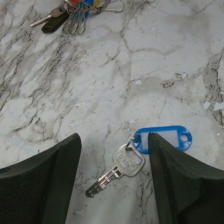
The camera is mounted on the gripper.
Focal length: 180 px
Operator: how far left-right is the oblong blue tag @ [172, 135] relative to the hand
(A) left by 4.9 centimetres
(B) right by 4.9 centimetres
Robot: B
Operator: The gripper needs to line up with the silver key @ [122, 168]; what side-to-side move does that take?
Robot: Right by 0.7 centimetres
